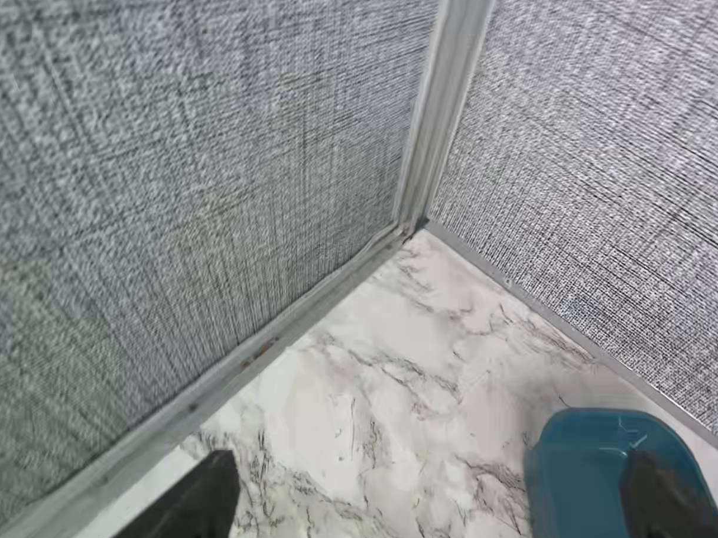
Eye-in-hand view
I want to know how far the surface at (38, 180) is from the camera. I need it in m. 0.237
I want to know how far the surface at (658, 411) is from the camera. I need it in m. 0.418
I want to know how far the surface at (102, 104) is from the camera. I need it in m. 0.235
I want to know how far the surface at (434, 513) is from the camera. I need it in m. 0.353
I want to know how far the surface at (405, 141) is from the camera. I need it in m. 0.454
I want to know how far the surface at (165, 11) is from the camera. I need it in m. 0.227
